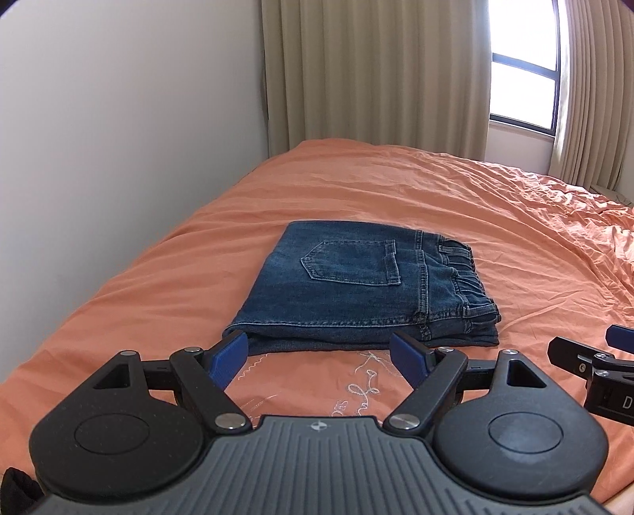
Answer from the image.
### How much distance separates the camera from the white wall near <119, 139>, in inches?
30.4 in

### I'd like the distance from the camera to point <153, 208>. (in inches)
39.8 in

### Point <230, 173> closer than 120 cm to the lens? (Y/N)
N

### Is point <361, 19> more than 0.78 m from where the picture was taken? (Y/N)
Y

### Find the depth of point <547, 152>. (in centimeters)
148.6 cm

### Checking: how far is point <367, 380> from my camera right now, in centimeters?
28.8 cm

